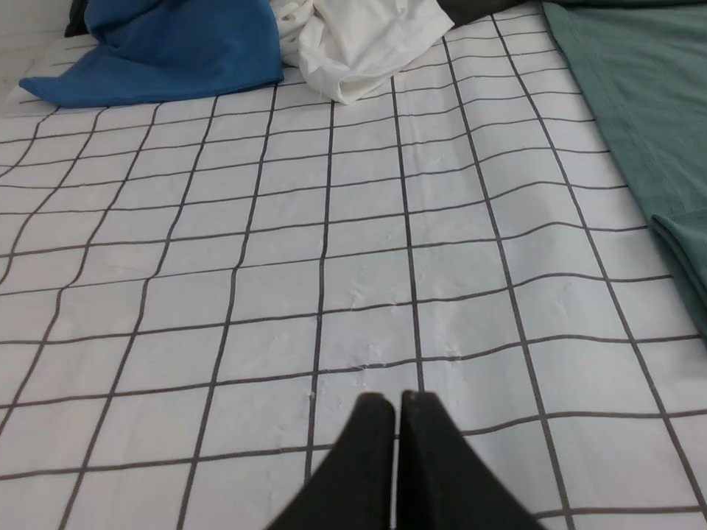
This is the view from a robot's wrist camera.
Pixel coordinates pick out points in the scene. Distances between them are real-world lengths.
- measured distance pixel x=484, y=154 to pixel x=635, y=152: 89 millimetres.
- pixel x=378, y=483 depth: 84 millimetres.
- pixel x=484, y=154 depth estimate: 419 millimetres.
- farther one between pixel x=205, y=138 and pixel x=392, y=343: Pixel x=205, y=138.
